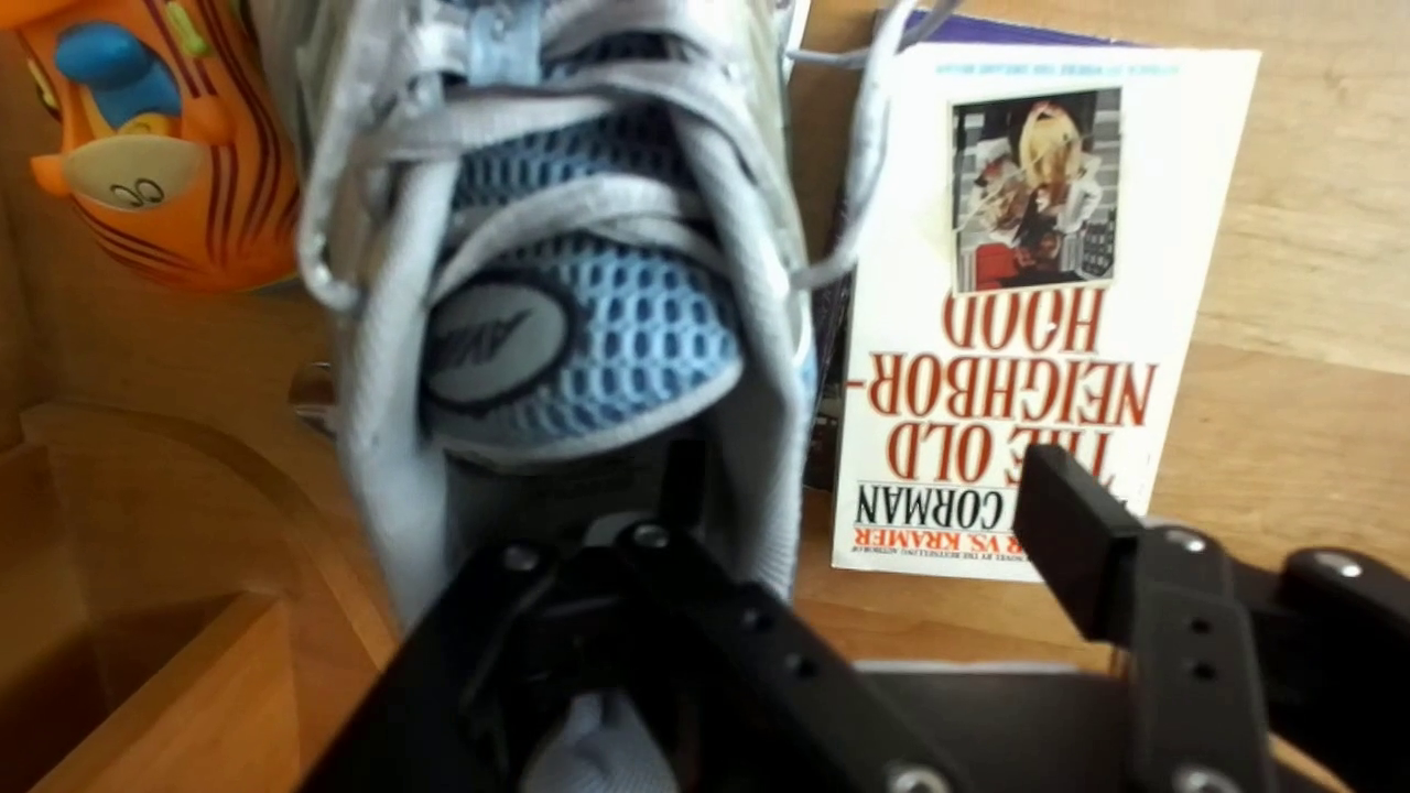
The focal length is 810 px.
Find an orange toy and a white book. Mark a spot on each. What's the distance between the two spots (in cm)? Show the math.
Orange toy: at (173, 172), depth ≈ 25.5 cm
White book: at (1064, 144), depth ≈ 23.5 cm
Difference across the image ≈ 27.2 cm
Depth difference = 25.5 - 23.5 = 2.0 cm
Total distance = √(difference across the image² + depth difference²) = √(27.2² + 2.0²) = 27.3 cm
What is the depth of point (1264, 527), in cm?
32.3
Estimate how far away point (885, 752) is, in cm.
7.2
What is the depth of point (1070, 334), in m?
0.255
